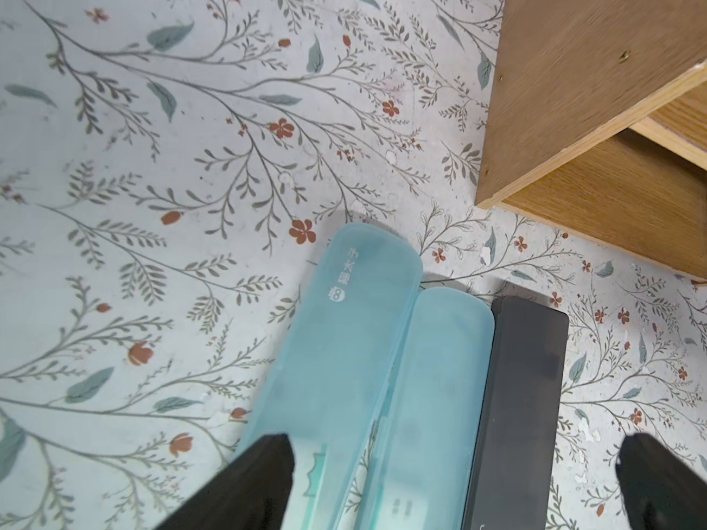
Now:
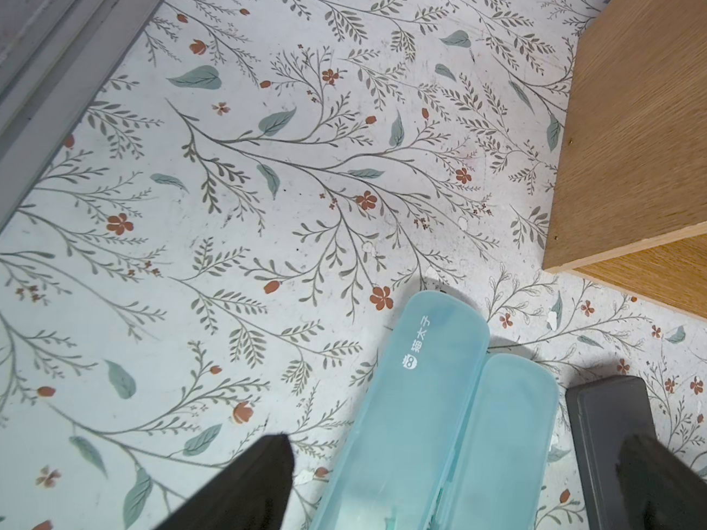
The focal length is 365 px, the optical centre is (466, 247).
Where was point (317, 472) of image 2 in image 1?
[233, 413]
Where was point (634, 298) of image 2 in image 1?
[565, 234]
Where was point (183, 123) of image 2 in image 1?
[46, 29]
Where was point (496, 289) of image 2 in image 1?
[427, 224]
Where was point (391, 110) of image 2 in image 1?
[308, 35]
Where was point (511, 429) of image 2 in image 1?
[446, 359]
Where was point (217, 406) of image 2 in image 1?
[107, 347]
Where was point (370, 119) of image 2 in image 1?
[284, 41]
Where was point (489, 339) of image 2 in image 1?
[421, 273]
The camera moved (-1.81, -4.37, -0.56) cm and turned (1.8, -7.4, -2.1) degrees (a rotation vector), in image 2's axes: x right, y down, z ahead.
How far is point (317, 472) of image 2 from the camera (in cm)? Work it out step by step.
In image 1: (233, 413)
Lens distortion: small, but non-square pixels can throw off triangulation
Depth ≈ 25.3 cm
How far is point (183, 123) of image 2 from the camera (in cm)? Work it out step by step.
In image 1: (46, 29)
Lens distortion: small, but non-square pixels can throw off triangulation
Depth ≈ 26.7 cm
